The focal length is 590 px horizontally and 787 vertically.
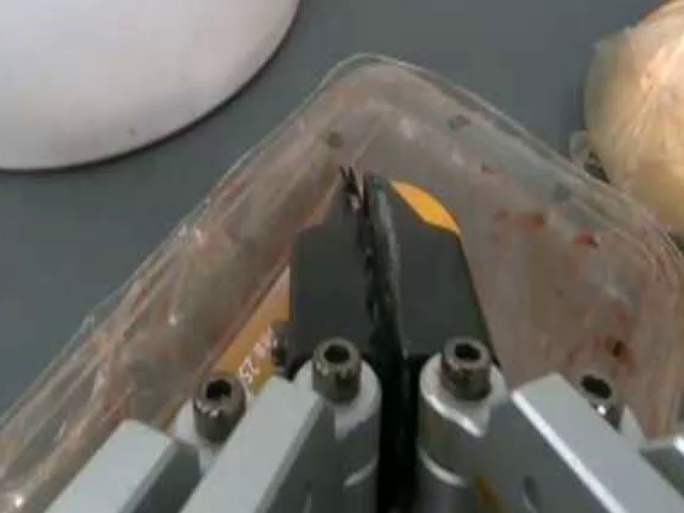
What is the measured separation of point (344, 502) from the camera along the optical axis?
3.52 inches

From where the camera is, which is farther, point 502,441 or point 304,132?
point 304,132

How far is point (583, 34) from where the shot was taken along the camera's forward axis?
24.8 centimetres

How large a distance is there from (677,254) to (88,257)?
7.07 inches

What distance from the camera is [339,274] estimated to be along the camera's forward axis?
0.112 m

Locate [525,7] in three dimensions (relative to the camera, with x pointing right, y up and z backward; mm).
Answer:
(80, 83, -258)

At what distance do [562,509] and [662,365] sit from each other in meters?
0.101

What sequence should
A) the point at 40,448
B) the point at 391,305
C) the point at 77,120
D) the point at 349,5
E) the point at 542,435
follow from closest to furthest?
the point at 542,435 → the point at 391,305 → the point at 40,448 → the point at 77,120 → the point at 349,5

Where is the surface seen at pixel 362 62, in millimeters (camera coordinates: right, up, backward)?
(8, 58, -232)

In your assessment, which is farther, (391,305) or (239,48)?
(239,48)

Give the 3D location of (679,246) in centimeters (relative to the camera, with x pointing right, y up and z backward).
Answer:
(10.0, 0.2, -17.9)

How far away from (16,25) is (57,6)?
0.038ft

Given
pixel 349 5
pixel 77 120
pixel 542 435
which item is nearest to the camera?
pixel 542 435

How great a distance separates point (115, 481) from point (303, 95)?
16.7 cm

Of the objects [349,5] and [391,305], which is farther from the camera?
[349,5]

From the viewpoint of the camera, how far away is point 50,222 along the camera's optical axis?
189mm

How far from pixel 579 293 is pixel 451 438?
0.087 metres

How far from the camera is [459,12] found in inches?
10.04

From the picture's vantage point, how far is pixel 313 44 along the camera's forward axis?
0.242 meters

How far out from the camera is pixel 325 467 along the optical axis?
0.081 metres

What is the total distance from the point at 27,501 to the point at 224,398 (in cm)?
8.6

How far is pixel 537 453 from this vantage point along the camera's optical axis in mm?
77

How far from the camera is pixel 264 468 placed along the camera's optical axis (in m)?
0.070
